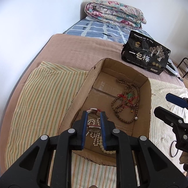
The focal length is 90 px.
Does the green pendant at (129, 96) sit beyond the 12 centimeters mark from the camera?
yes
Does the black snack bag at (145, 54) sit beyond the 70 centimeters mark from the camera?
no
Does the striped cloth at (42, 101) sit beyond the 50 centimeters mark from the camera?
no
Does the spot at pixel (73, 42) sit beyond the 17 centimeters mark from the camera?
yes
